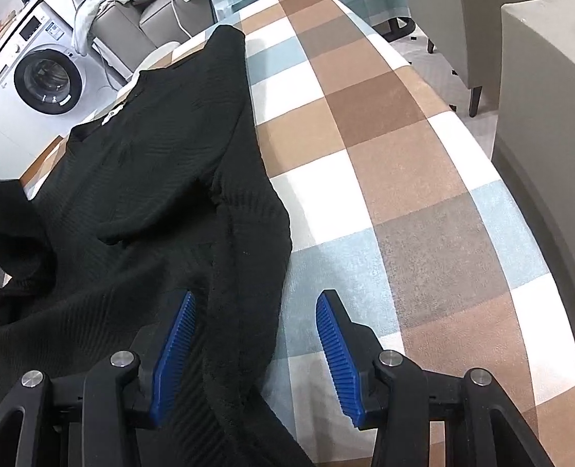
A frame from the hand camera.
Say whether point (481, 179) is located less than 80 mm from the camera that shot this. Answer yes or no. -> no
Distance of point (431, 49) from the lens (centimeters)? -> 83.4 cm
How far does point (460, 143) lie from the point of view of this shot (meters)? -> 0.196 m
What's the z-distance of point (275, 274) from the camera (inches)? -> 7.4 in
